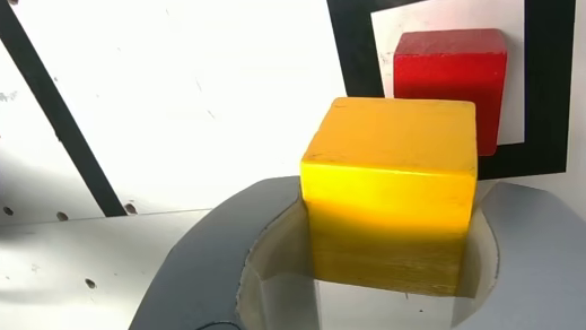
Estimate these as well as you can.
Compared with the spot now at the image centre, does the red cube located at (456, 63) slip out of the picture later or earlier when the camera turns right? later
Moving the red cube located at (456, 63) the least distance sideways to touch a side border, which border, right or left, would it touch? right
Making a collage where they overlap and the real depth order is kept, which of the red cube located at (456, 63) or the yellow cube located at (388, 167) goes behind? the red cube
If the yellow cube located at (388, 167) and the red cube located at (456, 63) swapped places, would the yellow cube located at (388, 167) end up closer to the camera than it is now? no
